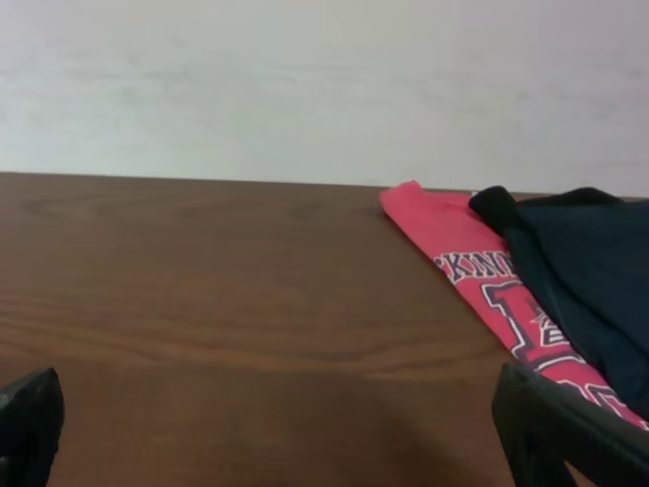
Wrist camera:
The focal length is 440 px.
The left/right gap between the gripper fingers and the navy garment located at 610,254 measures 0.299 m to the right.
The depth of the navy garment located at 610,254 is 0.389 m.
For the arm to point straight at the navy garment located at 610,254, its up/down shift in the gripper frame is 0.101 m down.
